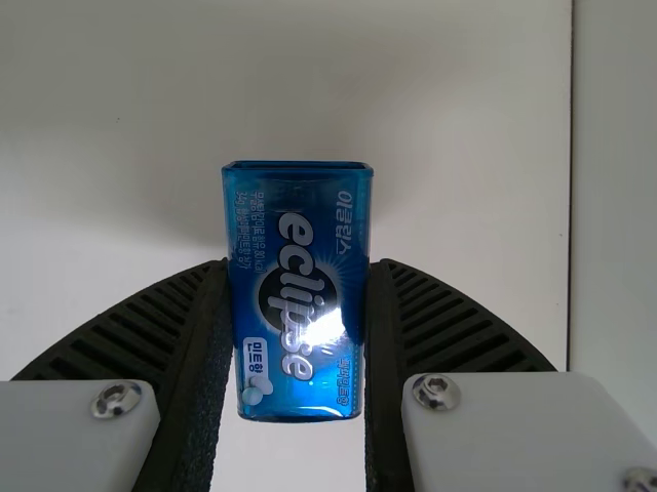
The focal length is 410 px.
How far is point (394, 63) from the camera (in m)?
0.152
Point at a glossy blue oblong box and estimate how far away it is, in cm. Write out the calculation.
Pixel: (297, 384)
Edges: (232, 291), (364, 291)
Apparent size = 364 - 232 = 132 px
Actual size ≈ 3.5 cm
Depth = focal length · actual size / apparent size = 410 · 3.5 / 132 = 10.9 cm
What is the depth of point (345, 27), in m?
0.146
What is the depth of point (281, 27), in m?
0.143
